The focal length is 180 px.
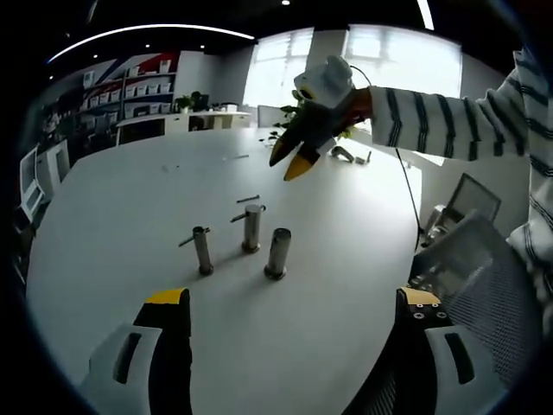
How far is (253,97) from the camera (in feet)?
11.085

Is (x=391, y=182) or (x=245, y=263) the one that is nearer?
(x=245, y=263)

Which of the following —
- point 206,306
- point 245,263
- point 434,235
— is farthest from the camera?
point 434,235

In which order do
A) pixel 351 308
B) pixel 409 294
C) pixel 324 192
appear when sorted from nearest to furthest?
1. pixel 409 294
2. pixel 351 308
3. pixel 324 192

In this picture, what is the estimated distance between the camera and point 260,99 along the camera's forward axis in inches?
129.45

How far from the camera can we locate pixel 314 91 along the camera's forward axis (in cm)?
19.9

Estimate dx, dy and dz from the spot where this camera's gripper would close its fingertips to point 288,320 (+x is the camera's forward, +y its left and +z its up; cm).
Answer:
(5.3, 0.4, -5.5)

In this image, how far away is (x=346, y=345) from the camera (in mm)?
147

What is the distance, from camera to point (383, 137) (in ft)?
0.786

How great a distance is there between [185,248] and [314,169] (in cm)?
49.5

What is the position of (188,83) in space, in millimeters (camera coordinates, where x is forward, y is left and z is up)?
(3407, 2646, 3394)

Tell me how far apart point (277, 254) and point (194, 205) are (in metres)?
0.208

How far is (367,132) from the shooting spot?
2150 millimetres

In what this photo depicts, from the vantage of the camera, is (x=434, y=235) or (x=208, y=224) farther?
(x=434, y=235)

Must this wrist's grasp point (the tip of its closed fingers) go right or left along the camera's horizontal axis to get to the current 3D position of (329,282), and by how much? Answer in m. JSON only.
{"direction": "right", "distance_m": 0.050}

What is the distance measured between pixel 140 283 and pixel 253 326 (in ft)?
0.475

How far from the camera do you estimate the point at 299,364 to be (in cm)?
12.6

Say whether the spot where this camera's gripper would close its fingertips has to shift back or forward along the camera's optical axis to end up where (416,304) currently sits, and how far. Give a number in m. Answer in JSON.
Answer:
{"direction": "back", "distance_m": 0.038}

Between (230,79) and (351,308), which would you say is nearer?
(351,308)

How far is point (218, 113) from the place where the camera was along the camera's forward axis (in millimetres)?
2670

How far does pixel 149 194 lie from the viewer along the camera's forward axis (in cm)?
30.3

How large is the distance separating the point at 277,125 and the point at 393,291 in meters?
0.849

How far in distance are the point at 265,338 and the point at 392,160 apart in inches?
62.85

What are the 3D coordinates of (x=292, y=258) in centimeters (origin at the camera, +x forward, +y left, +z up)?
(24.7, -0.5, -6.5)

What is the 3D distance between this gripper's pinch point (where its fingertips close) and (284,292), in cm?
8.9

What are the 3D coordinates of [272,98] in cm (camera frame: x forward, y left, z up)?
(309.4, 31.9, 223.4)

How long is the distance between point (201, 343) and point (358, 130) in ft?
8.708
